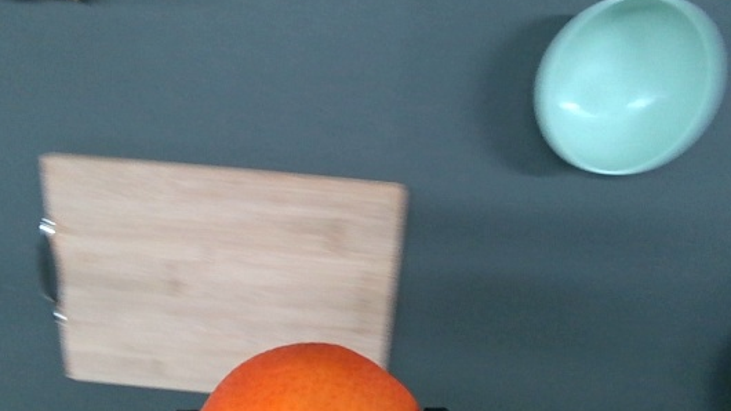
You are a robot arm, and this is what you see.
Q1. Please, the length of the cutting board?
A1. about 33.3 cm

